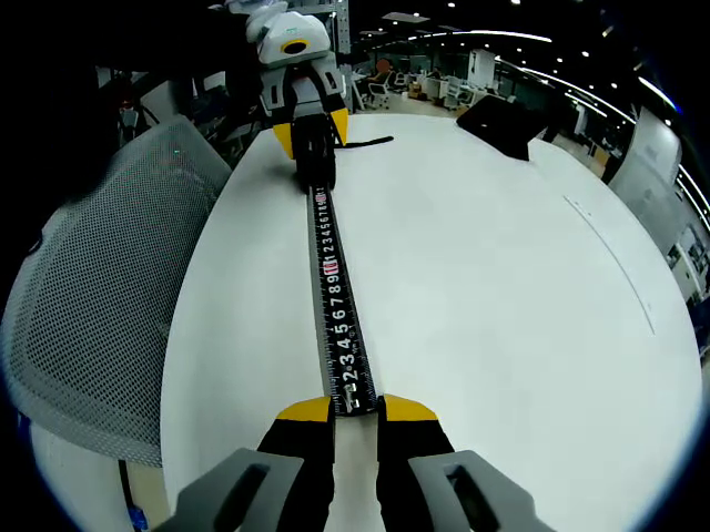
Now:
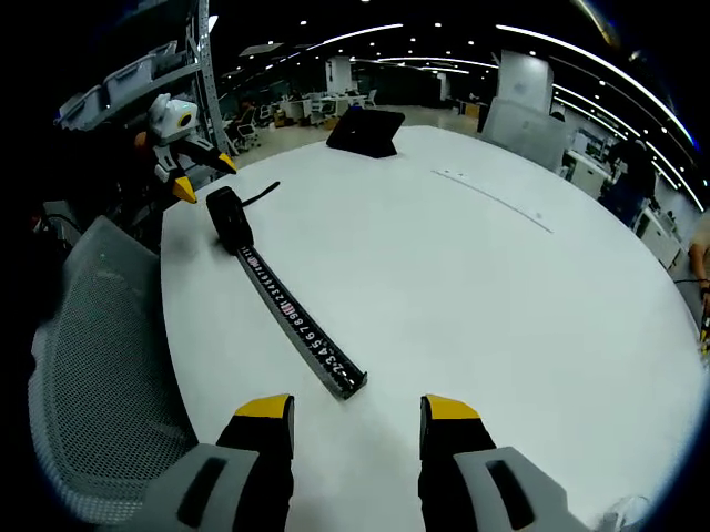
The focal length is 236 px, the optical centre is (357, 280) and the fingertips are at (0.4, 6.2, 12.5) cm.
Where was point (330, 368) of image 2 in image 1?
[339, 371]
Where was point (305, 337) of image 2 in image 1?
[332, 313]
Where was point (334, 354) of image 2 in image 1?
[356, 354]
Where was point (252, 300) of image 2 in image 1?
[297, 249]
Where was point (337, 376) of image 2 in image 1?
[343, 388]
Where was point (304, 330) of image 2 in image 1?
[335, 304]
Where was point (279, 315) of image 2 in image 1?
[315, 271]
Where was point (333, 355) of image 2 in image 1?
[353, 354]
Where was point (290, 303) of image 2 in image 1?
[337, 260]
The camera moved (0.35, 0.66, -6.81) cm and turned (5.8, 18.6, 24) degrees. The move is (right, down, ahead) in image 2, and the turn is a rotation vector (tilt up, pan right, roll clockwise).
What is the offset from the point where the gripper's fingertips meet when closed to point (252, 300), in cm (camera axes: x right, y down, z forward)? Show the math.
In image 1: (297, 249)
Lens distortion: too large to triangulate
Estimated depth ≈ 24.2 cm
Right of the camera ≈ -11.6 cm
Down from the camera ≈ 2.3 cm
From the fingertips = (right, down, depth) − fingertips = (-11.6, 2.3, 24.2) − (0.4, 6.2, 12.5) = (-12.0, -3.9, 11.7) cm
Is that point where the fingertips would close? no
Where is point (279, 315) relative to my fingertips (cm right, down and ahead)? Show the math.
In image 1: (315, 271)
Lens distortion: too large to triangulate
Estimated depth ≈ 22.0 cm
Right of the camera ≈ -7.6 cm
Down from the camera ≈ 3.4 cm
From the fingertips = (right, down, depth) − fingertips = (-7.6, 3.4, 22.0) − (0.4, 6.2, 12.5) = (-8.0, -2.8, 9.5) cm
Is that point where the fingertips would close? no
